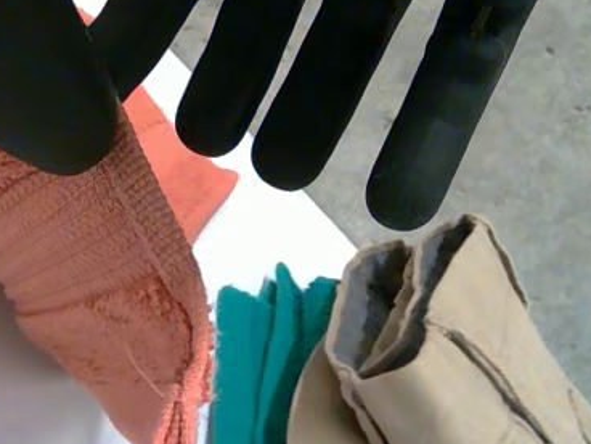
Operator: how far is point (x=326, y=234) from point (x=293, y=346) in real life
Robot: 28.5 cm
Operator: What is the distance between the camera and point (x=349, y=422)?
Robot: 23.1 cm
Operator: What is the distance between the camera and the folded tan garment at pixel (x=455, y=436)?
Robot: 19.6 cm
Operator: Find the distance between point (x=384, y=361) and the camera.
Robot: 22.3 cm
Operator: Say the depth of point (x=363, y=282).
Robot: 35.2 cm
